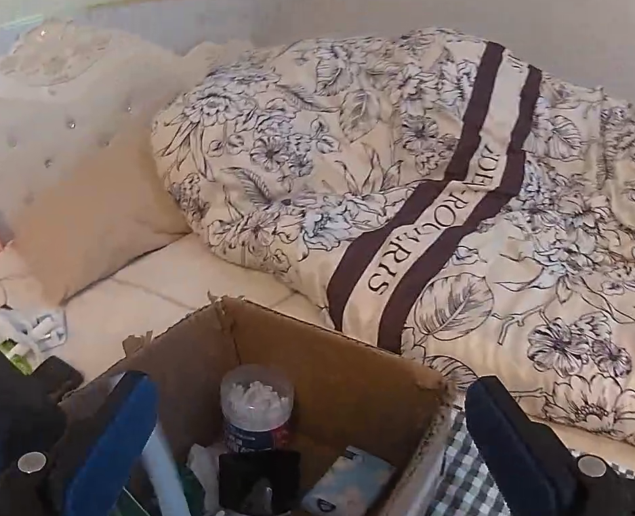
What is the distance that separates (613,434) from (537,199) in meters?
0.41

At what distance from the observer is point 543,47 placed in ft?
2.84

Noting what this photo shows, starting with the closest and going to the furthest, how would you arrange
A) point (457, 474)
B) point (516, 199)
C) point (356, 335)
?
point (457, 474) → point (356, 335) → point (516, 199)

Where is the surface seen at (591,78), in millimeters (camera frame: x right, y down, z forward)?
(690, -451, 815)

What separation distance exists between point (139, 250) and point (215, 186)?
203mm

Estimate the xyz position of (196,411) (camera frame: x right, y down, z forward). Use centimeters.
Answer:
(-11.3, 14.4, 36.4)

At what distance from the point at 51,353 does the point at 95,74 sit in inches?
35.11

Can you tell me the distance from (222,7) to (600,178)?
141.2 centimetres

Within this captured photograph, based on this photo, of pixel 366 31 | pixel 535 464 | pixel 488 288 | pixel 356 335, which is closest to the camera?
pixel 535 464

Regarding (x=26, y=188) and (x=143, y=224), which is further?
(x=26, y=188)

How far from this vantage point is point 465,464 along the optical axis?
0.35 metres

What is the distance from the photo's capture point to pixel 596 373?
0.34m

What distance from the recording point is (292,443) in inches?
15.03

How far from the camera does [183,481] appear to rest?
0.979 feet

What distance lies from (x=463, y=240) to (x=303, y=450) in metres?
0.34

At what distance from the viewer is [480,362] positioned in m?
0.41

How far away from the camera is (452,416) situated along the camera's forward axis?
243 millimetres

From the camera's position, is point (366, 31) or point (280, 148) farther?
point (366, 31)

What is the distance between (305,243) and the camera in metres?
0.57

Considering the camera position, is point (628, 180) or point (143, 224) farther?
point (143, 224)

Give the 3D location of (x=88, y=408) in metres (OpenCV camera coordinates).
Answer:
(-0.173, 0.113, 0.267)

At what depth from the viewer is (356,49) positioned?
813 millimetres

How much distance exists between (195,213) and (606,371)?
70.7cm
